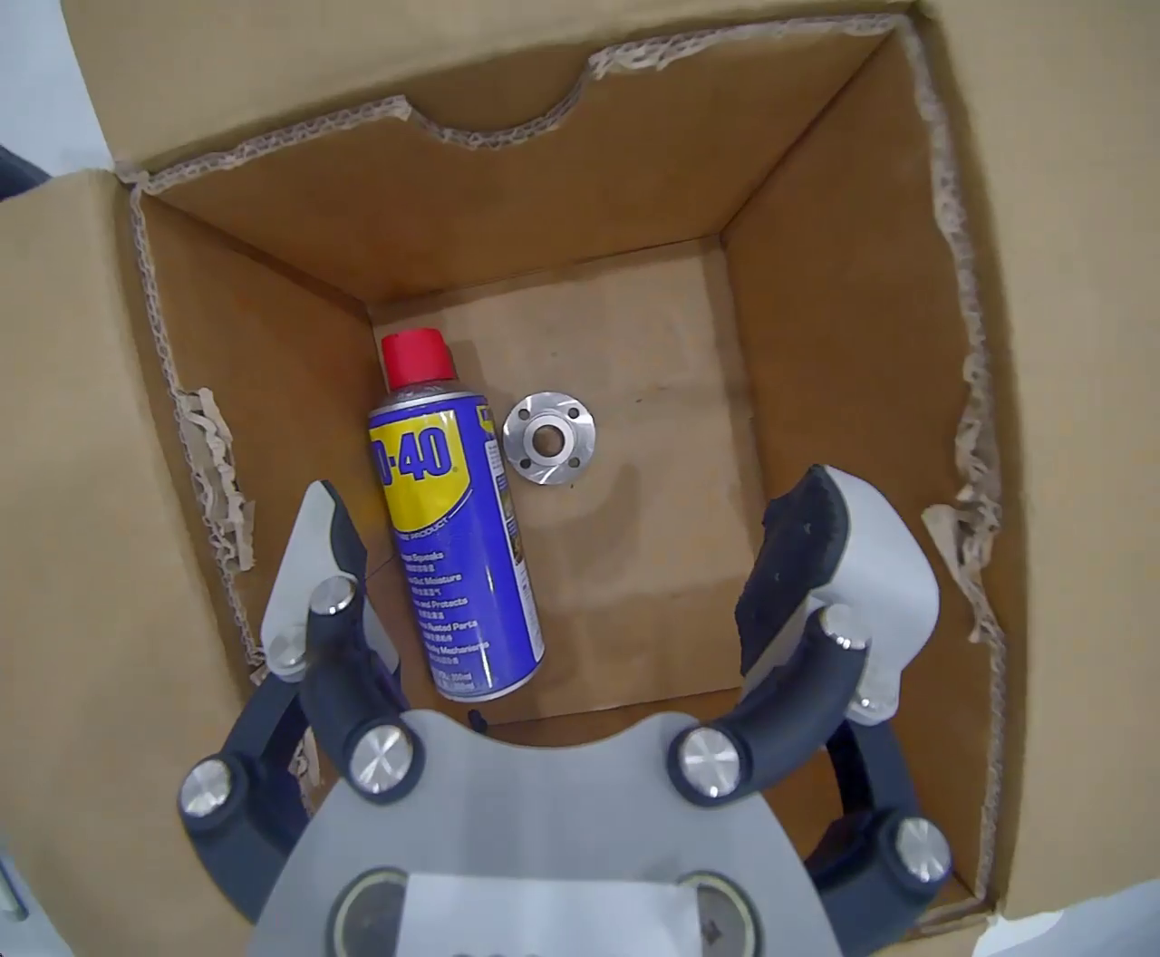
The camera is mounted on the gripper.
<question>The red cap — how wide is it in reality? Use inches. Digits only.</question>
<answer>1.3</answer>
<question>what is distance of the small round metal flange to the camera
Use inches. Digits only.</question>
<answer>10.3</answer>
